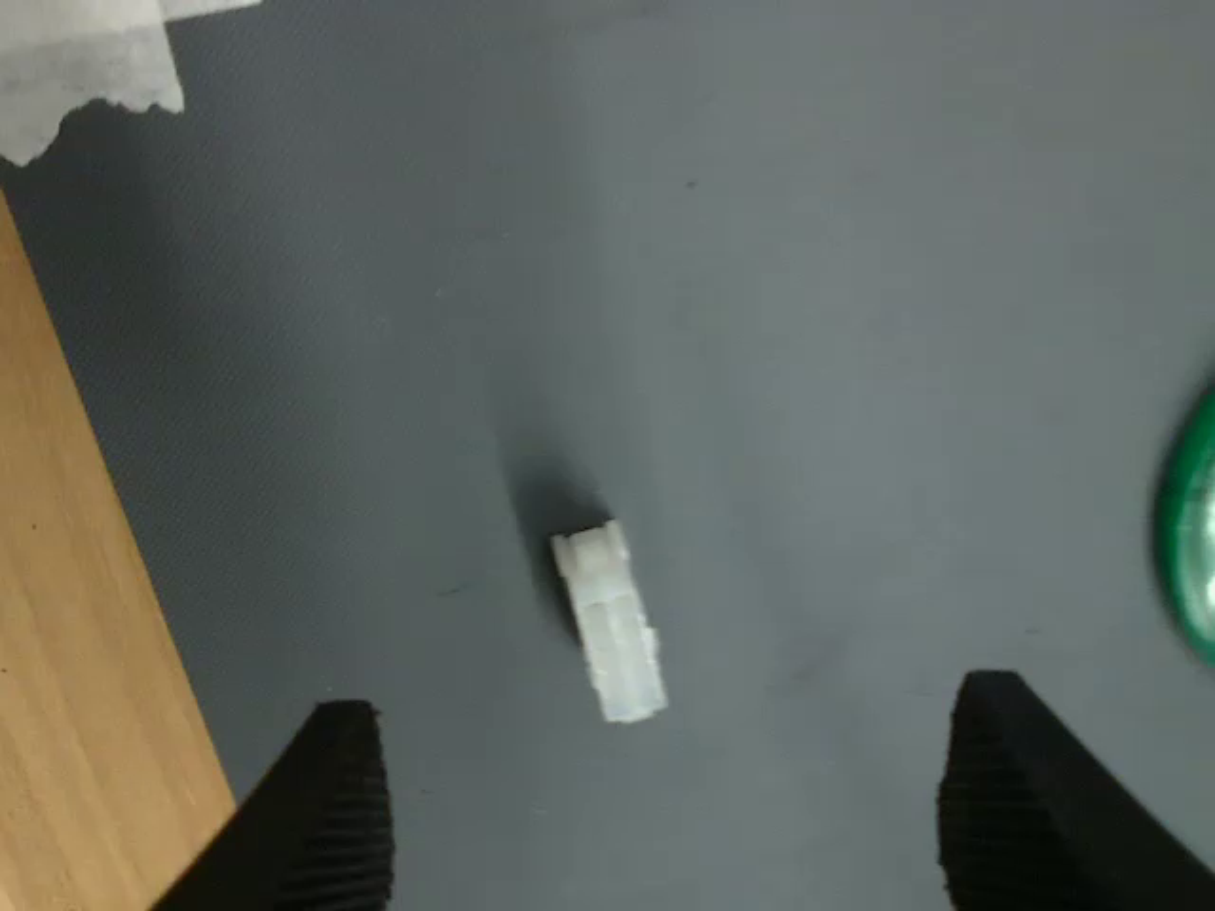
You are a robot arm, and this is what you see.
To set a cup down as far from the green lid as possible, which side of the image should it go on, right or left?
left
Which side edge of the frame is the green lid closest to: left or right?
right
